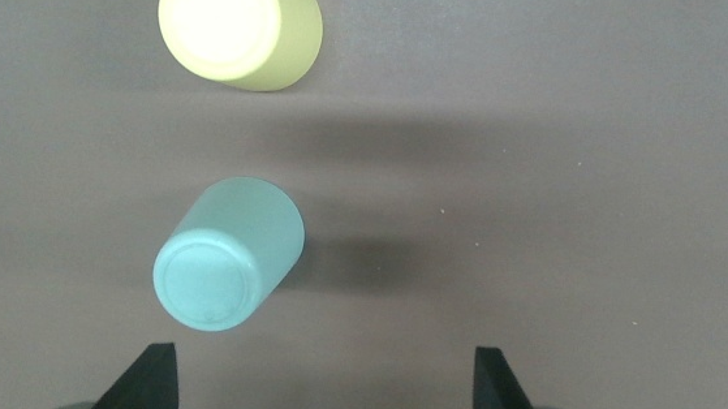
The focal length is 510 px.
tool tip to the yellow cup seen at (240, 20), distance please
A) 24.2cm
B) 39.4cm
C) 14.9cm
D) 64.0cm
C)
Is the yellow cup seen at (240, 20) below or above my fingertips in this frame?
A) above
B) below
A)
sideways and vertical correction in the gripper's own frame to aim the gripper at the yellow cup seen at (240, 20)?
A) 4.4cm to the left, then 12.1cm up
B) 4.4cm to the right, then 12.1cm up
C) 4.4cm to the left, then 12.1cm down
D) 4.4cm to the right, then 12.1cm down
A)
